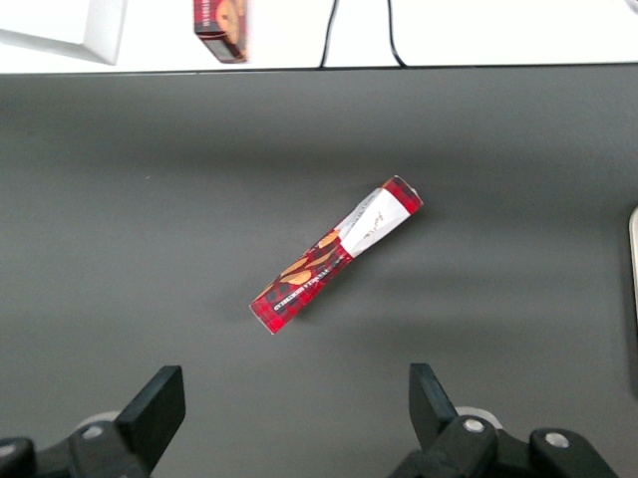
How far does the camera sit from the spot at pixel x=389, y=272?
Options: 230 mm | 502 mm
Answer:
502 mm
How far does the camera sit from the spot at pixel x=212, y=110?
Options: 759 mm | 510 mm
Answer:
510 mm
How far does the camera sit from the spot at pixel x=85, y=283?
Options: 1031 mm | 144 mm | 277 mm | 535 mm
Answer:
535 mm
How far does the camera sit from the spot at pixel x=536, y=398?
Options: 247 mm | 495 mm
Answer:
495 mm
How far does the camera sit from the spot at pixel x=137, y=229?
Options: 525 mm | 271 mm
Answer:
525 mm
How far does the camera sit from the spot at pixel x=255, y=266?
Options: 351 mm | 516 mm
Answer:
516 mm
